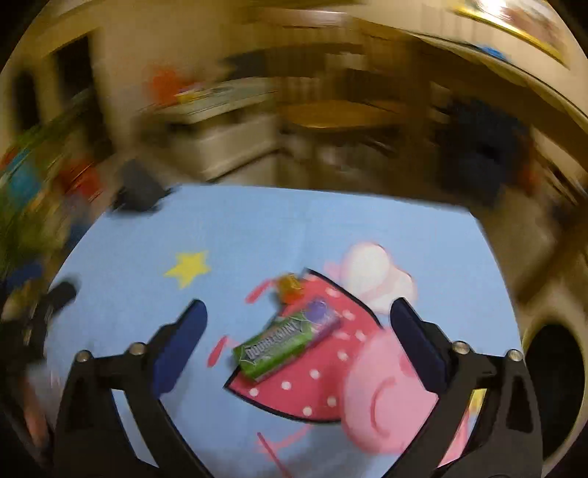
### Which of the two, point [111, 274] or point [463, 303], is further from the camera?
Point [111, 274].

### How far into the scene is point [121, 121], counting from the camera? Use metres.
1.890 metres.

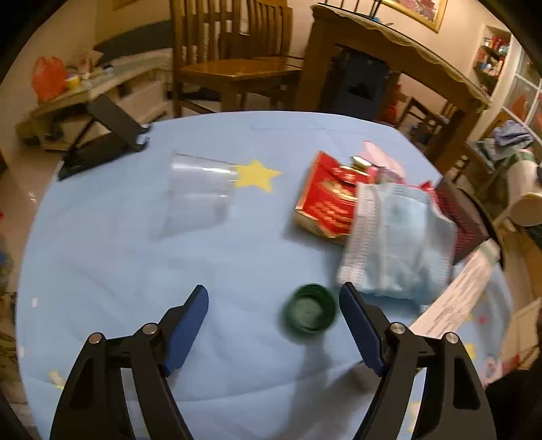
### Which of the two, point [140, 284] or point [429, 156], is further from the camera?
Point [429, 156].

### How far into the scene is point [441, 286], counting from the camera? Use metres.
0.109 metres.

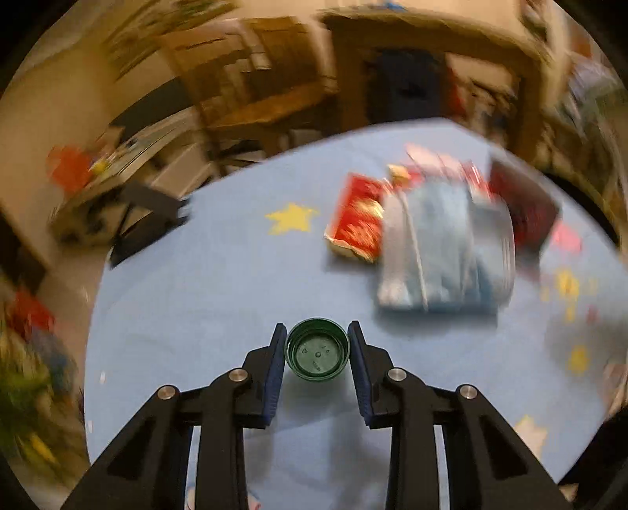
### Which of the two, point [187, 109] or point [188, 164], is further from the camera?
Point [187, 109].

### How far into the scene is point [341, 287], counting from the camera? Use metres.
0.164 metres.

